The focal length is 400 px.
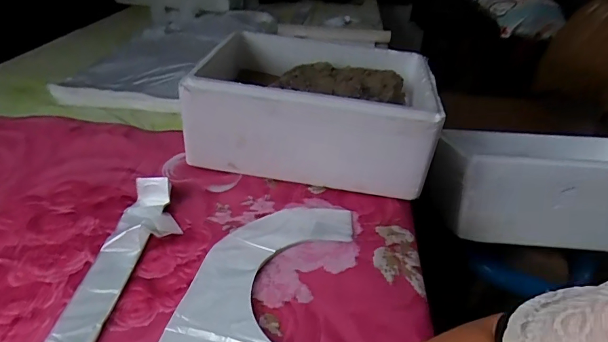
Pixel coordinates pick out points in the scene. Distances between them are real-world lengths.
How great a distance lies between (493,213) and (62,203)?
68.4 cm

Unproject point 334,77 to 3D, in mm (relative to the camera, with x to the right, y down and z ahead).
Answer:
(51, -159, 687)

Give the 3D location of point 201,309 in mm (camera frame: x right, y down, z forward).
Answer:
(-111, 149, 433)

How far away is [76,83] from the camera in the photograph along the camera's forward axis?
2.539 feet

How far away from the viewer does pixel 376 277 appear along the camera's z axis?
498mm

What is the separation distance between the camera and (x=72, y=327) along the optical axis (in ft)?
1.336

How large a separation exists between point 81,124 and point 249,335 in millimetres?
493

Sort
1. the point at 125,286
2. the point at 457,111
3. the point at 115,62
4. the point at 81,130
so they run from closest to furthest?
the point at 125,286 < the point at 81,130 < the point at 115,62 < the point at 457,111

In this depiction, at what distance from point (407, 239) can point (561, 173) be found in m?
0.320

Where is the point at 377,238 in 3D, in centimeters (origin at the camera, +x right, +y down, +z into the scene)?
(10.0, 9.2, 55.0)

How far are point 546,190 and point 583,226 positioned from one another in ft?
0.314

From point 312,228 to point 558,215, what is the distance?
18.04 inches

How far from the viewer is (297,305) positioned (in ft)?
1.500

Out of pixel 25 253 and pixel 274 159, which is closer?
pixel 25 253

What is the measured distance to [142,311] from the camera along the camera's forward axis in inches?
17.08

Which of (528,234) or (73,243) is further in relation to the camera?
(528,234)

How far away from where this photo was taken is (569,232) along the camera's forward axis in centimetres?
70.8

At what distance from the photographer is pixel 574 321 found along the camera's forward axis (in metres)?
0.259

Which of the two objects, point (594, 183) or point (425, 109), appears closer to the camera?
point (425, 109)

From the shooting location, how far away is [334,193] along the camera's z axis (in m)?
0.627

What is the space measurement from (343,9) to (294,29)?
9.30 inches

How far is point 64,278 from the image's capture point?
462 millimetres

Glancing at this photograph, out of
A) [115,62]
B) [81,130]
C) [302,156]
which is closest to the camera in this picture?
[302,156]
